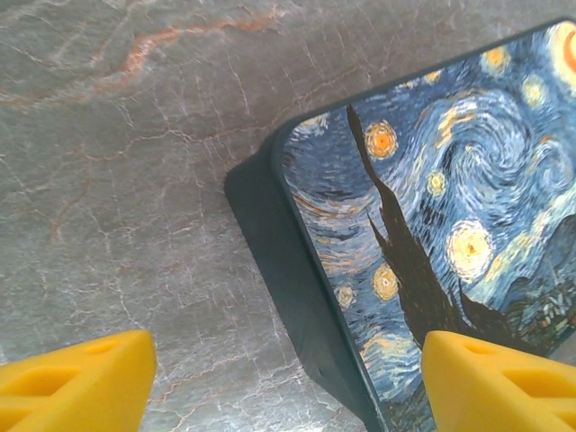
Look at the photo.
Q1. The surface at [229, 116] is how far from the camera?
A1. 17.7 centimetres

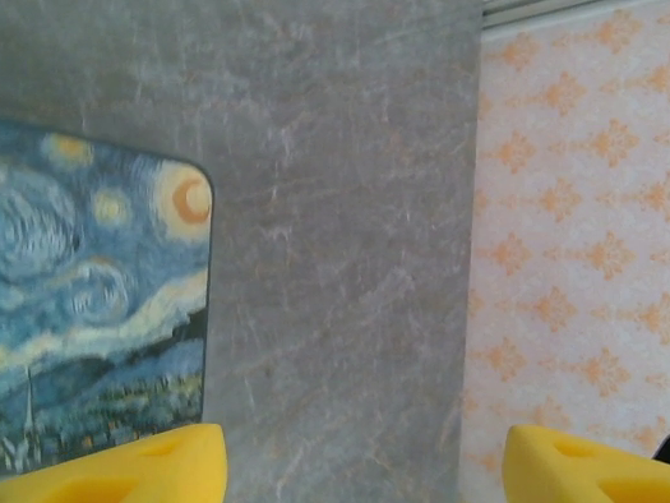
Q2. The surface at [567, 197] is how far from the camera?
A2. 63.8 centimetres

